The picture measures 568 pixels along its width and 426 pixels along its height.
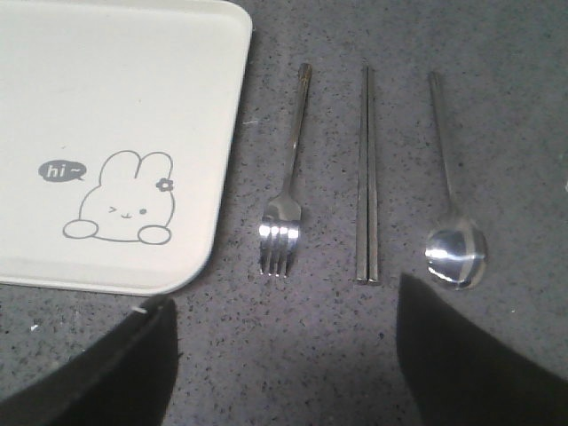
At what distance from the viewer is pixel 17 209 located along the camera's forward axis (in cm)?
28.4

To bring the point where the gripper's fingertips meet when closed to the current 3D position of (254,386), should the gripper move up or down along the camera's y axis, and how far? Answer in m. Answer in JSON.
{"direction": "down", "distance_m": 0.065}

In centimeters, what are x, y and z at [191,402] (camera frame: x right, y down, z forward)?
(-4.7, 10.3, 22.8)

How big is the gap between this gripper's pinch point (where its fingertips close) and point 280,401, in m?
0.133

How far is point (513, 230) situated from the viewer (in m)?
0.282

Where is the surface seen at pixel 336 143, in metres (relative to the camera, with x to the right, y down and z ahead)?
(0.040, -0.043, 0.317)

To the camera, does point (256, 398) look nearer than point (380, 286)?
Yes

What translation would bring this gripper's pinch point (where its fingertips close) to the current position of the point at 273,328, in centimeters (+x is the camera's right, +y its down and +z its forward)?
(-0.7, 3.9, 13.1)

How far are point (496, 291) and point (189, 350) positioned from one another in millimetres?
181

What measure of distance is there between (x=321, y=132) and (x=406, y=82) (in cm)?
8.7

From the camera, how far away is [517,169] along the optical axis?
30.7 centimetres

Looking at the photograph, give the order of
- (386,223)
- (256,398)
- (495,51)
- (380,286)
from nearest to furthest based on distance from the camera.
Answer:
(256,398)
(380,286)
(386,223)
(495,51)

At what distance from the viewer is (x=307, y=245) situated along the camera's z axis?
0.275 metres

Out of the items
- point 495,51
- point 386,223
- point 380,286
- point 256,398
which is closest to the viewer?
point 256,398

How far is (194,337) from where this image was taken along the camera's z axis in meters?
0.245

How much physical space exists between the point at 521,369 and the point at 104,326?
226 mm

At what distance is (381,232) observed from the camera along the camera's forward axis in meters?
0.281

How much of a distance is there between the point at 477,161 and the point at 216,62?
214 millimetres

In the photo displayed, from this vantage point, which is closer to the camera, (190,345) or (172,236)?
(190,345)

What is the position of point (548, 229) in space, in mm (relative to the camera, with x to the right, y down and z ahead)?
(171, 17, 282)

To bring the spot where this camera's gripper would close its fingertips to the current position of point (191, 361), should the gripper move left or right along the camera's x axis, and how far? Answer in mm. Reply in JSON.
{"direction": "left", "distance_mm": 52}

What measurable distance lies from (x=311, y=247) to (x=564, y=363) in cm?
15.2

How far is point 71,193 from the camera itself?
11.44 inches

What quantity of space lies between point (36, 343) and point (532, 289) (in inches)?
11.23

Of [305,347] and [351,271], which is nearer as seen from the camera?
[305,347]

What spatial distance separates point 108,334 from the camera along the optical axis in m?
0.091

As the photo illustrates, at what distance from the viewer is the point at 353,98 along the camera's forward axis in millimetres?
341
